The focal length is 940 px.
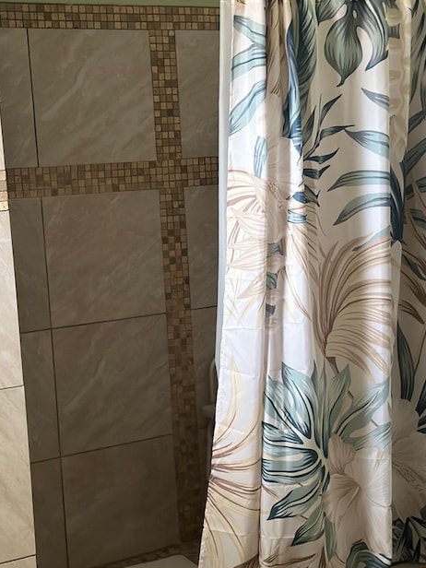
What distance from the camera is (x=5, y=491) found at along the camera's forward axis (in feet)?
7.02

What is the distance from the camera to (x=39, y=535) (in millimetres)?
2984

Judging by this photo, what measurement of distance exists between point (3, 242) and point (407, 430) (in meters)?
1.35

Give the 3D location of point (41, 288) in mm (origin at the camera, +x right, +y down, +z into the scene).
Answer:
(-541, 13, 2951)

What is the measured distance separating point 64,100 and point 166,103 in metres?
0.35

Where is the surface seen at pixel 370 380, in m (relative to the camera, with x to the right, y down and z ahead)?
(0.43, 0.26, 2.56)

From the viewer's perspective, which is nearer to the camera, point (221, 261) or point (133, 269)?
point (221, 261)

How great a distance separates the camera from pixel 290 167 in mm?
2429

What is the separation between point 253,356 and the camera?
7.91 ft

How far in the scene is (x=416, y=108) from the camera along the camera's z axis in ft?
8.68

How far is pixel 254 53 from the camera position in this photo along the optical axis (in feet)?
7.68

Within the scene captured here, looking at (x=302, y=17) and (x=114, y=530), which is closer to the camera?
(x=302, y=17)

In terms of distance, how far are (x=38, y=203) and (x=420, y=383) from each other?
1.28 m

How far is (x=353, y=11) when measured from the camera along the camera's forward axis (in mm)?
2487

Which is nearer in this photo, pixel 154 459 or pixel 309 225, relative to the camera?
pixel 309 225

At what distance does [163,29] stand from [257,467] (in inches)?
58.3

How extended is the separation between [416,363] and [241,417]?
613 mm

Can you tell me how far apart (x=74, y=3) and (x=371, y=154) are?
1.09m

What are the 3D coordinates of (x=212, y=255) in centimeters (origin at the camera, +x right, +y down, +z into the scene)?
(0, -10, 323)

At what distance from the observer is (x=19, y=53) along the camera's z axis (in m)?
2.86

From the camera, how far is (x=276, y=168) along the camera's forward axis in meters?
2.42
